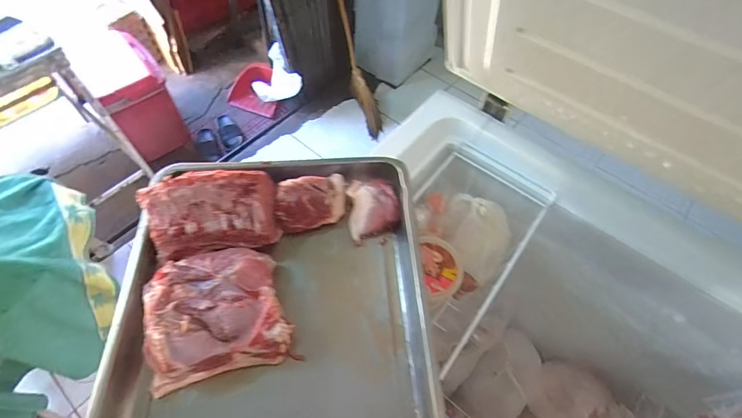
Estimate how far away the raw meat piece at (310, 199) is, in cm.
56.7
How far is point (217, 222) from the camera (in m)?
0.49
